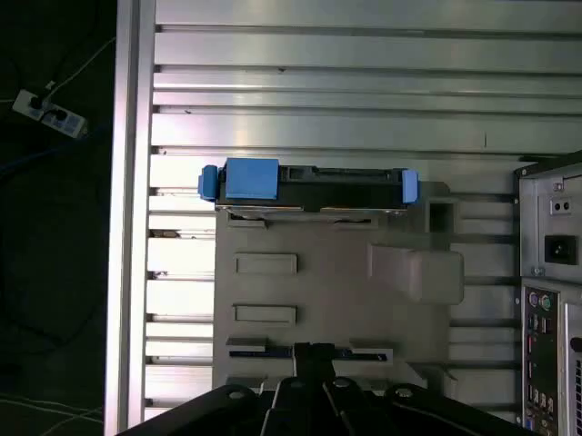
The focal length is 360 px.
estimated depth of the grey plastic fixture tray at (336, 301) - 33.3 cm
the surface at (101, 123) observed depth - 117.6 cm
nearer to lens (the surface at (79, 42) / the disk at (309, 186)) - the disk at (309, 186)
measured depth of the surface at (124, 370) - 34.0 cm
Euclidean distance the grey plastic fixture tray at (336, 301) to the disk at (309, 186) - 17.4 cm
the surface at (23, 28) camera depth - 118.4 cm
